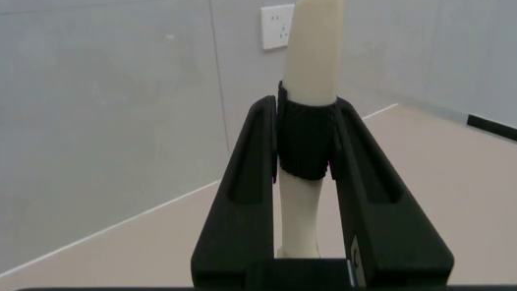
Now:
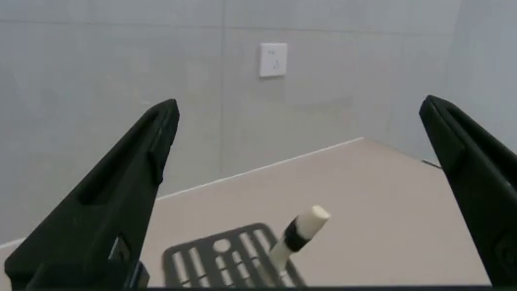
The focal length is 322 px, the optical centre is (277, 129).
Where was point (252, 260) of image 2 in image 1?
out of view
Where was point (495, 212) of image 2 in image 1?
on the gripper
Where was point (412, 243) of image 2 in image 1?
[466, 243]
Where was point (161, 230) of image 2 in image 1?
[162, 248]
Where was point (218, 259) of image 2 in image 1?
out of view
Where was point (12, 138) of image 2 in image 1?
out of view
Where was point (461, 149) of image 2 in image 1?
on the gripper
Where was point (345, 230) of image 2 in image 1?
hidden
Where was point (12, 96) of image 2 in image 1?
out of view
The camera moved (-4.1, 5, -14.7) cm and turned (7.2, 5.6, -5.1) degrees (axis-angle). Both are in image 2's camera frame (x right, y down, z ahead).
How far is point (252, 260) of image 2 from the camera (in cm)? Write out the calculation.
In image 1: out of view, so can't triangulate
Depth by eye: about 32.5 cm
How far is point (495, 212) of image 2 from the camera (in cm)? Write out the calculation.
In image 1: it moves with the camera, so can't triangulate
Depth by eye: about 8.6 cm
